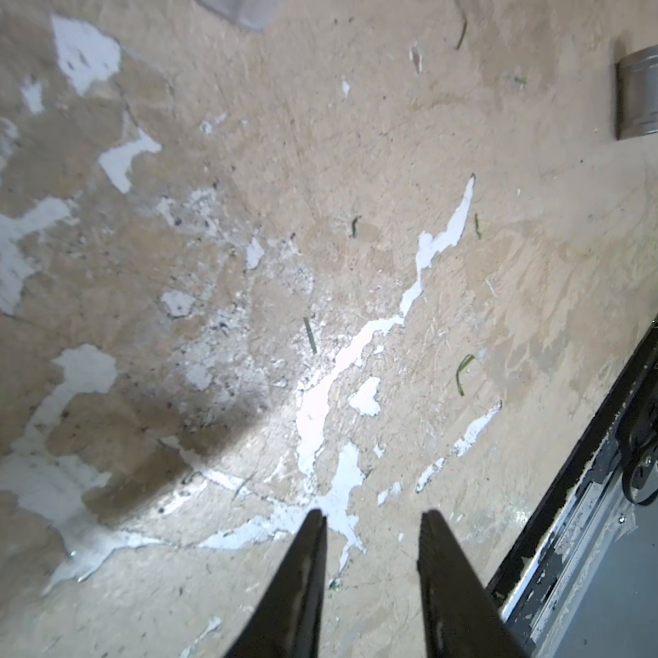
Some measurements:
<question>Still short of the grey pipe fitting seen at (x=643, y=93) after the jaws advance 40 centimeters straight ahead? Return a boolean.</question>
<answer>False</answer>
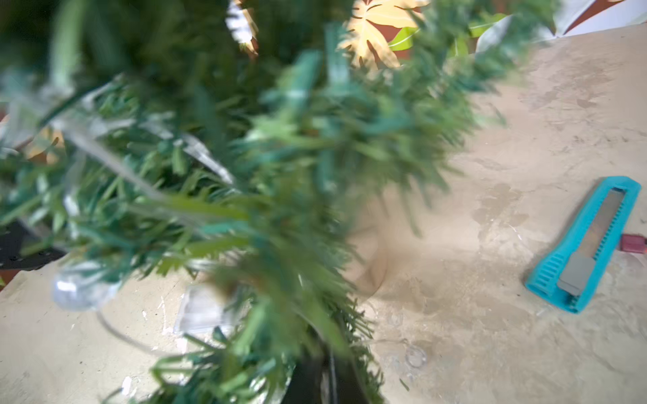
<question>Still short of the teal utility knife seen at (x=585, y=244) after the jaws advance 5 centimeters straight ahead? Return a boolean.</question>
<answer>True</answer>
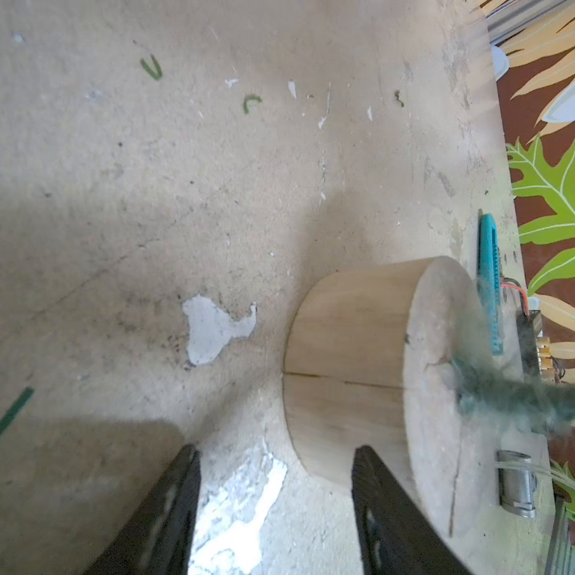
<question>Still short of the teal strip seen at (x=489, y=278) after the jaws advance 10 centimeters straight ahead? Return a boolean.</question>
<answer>True</answer>
